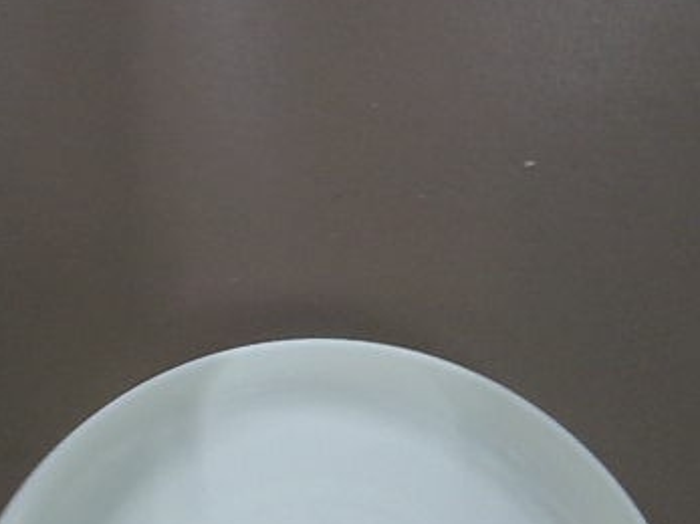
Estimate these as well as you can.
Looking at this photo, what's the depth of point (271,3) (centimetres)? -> Maybe 28.4 cm.
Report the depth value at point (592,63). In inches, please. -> That's 11.6 in.
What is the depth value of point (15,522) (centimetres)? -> Point (15,522) sits about 22.4 cm away.
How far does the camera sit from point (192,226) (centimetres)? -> I'd say 26.2 cm.
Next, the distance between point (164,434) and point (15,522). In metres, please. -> Approximately 0.043 m.
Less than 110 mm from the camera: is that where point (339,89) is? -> no
